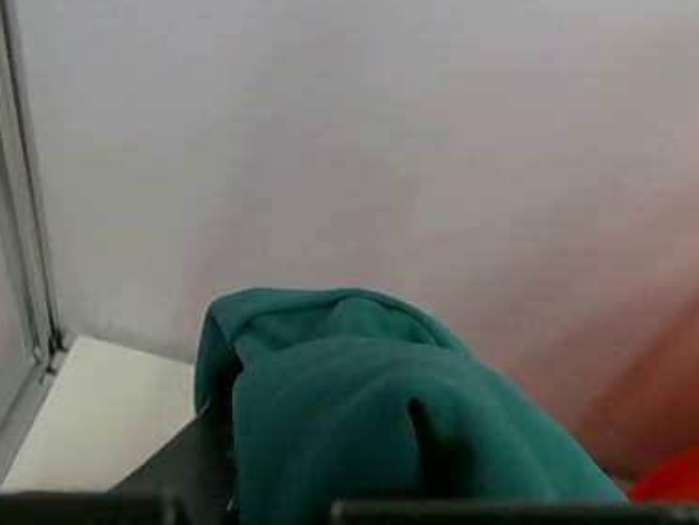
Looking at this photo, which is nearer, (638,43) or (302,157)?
(638,43)

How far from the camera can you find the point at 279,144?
1.774 ft

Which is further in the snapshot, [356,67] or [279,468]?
[356,67]

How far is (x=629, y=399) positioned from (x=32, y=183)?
1.857 ft

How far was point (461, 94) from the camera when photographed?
0.487 metres

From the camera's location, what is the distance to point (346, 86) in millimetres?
497

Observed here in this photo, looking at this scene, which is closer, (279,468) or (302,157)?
(279,468)

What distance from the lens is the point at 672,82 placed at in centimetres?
45.8

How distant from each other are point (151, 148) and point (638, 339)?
427mm

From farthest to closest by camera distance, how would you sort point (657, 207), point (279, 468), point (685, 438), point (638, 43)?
1. point (685, 438)
2. point (657, 207)
3. point (638, 43)
4. point (279, 468)

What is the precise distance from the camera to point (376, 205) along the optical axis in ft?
1.866

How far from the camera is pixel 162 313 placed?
0.716 meters

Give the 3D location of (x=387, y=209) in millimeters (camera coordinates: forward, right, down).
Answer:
(568, 28, -41)

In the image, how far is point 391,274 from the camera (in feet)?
2.030

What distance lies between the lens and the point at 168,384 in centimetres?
74.0

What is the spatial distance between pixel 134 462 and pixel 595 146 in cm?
48.9

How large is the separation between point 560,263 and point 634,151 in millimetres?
112

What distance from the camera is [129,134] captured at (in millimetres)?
559

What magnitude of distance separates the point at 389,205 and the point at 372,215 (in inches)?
0.67

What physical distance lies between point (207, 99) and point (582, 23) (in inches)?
10.00

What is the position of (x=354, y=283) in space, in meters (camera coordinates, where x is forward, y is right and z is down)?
(0.634, 0.002, 0.019)

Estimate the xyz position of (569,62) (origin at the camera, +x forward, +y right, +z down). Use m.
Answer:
(0.459, 0.133, -0.122)

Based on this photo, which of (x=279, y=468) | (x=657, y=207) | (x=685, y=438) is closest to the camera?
(x=279, y=468)
